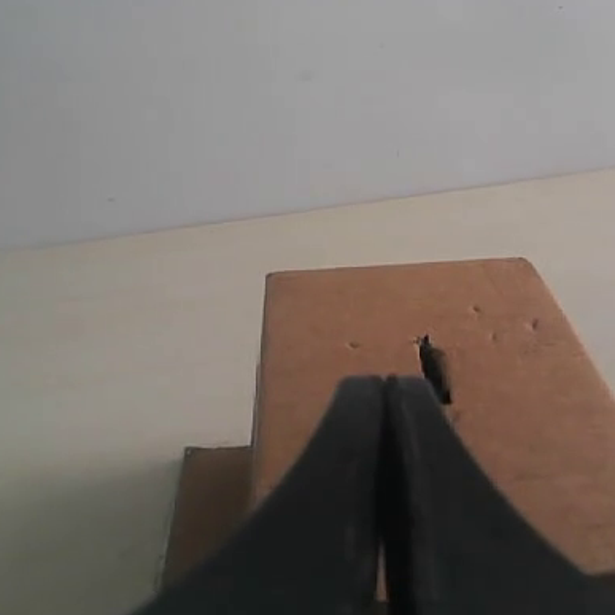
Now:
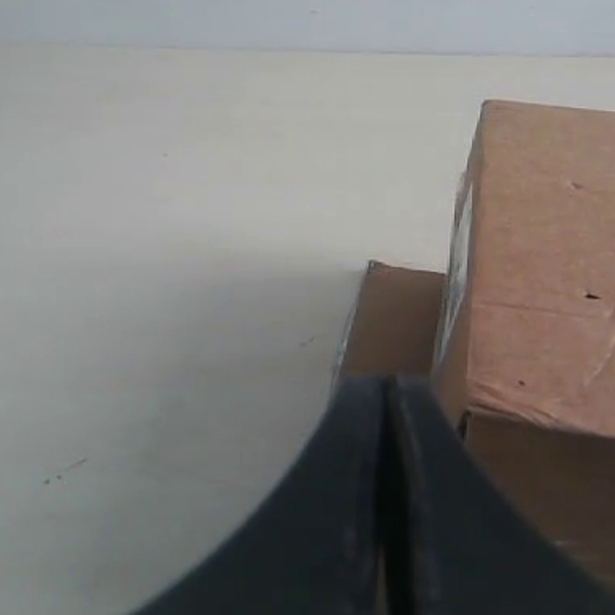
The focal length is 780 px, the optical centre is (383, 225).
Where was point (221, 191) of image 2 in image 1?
[24, 403]
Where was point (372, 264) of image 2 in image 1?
[189, 451]
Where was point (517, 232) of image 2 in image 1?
[299, 405]
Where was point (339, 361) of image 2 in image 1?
[161, 565]
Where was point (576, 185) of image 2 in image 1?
[353, 345]
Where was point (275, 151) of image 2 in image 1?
[82, 348]
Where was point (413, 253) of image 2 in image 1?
[232, 428]
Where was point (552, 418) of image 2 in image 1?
hidden
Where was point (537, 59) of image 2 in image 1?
[337, 209]
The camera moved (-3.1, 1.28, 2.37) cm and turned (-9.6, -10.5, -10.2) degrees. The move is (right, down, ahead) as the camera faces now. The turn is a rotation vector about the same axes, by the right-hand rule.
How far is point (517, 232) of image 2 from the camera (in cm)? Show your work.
Same point in image 1: (299, 405)
Lens distortion: small
With the camera's turn undone = (299, 405) rotated by (9.6, 10.5, 10.2) degrees = (424, 266)
Shift in x = 424 - 517 = -93 px
Pixels from centre = 424 - 383 = 41 px
Depth = (focal length × move right - pixels from centre × move ahead) / shift = (780 × (-3.1) - 41 × 2.37) / (-93) = (-2418 - 97.17) / (-93) = -2515.17 / (-93) = 27.0 cm
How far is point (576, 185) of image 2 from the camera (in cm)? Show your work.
Same point in image 1: (353, 345)
Lens distortion: small
With the camera's turn undone = (353, 345) rotated by (9.6, 10.5, 10.2) degrees = (487, 220)
Shift in x = 487 - 576 = -89 px
Pixels from centre = 487 - 383 = 104 px
Depth = (focal length × move right - pixels from centre × move ahead) / shift = (780 × (-3.1) - 104 × 2.37) / (-89) = (-2418 - 246.48) / (-89) = -2664.48 / (-89) = 29.9 cm
